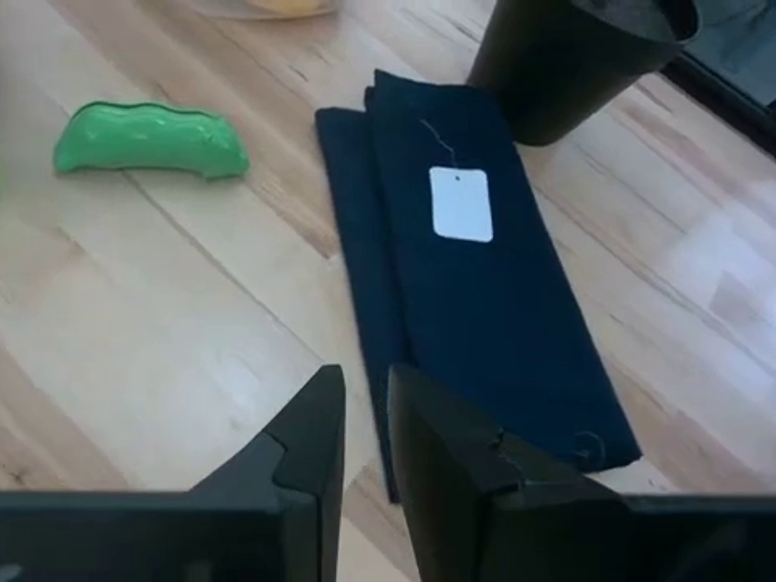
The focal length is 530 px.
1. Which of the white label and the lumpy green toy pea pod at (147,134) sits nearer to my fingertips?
the lumpy green toy pea pod
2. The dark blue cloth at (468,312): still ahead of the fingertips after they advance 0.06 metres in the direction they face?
yes
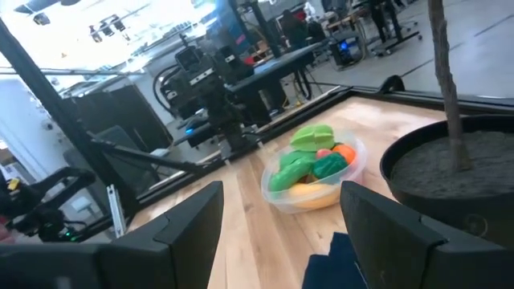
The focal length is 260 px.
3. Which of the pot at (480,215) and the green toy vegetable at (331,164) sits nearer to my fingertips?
the pot
